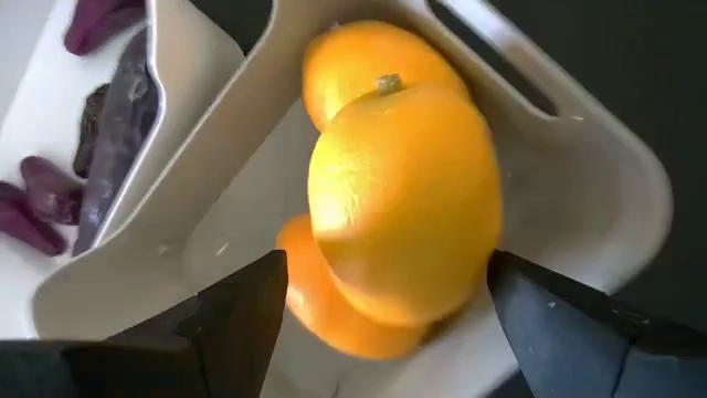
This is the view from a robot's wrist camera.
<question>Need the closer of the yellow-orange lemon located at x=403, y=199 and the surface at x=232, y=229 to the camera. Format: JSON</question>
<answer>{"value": "yellow-orange lemon located at x=403, y=199"}</answer>
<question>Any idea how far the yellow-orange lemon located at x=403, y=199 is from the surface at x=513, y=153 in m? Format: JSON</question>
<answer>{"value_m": 0.105}</answer>
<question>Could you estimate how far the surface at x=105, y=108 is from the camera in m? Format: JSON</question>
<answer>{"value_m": 0.172}</answer>
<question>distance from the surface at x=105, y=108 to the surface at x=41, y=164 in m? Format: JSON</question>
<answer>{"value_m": 0.086}</answer>
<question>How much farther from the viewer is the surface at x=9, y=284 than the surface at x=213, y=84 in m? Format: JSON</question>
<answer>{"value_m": 0.088}</answer>
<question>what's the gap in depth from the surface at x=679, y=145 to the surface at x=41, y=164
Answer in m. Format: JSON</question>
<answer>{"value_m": 0.054}</answer>
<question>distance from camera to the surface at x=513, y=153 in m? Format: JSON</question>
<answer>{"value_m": 0.166}</answer>
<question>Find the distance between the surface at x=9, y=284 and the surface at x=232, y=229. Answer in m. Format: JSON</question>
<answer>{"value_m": 0.178}</answer>
